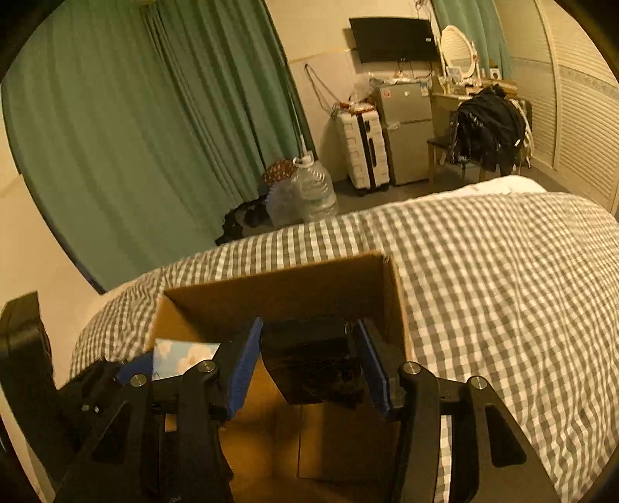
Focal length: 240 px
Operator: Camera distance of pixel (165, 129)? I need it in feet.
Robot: 4.2 feet
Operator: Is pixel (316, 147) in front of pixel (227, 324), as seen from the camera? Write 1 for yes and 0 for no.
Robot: 0
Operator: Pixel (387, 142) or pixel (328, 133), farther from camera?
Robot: pixel (328, 133)
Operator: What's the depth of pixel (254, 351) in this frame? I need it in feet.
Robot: 0.3 feet
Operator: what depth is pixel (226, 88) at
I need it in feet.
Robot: 5.1 feet
